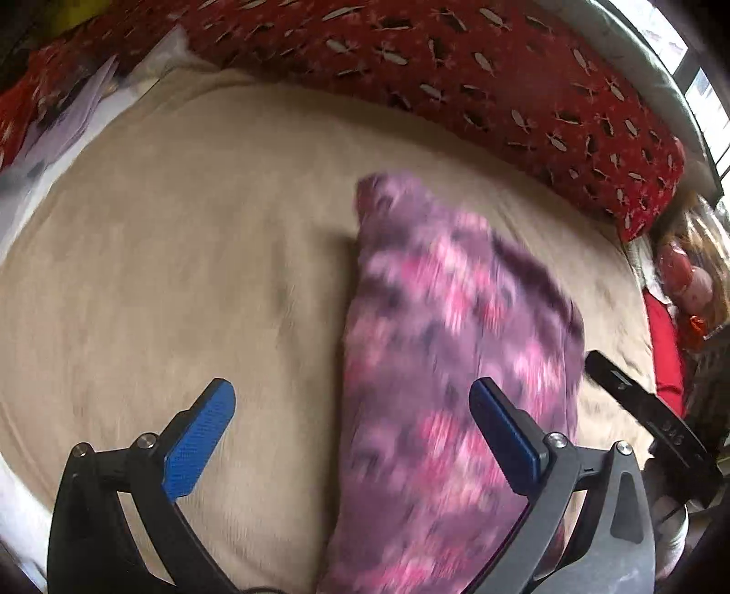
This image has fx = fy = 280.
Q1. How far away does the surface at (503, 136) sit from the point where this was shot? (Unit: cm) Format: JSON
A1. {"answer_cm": 34.9}

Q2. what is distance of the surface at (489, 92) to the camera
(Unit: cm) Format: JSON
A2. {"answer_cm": 29.1}

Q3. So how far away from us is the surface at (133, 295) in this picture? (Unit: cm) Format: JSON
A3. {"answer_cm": 15.8}

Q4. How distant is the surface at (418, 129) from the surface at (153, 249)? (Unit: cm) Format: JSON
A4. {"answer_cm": 31.6}

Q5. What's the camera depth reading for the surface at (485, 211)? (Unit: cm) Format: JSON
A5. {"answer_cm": 26.3}

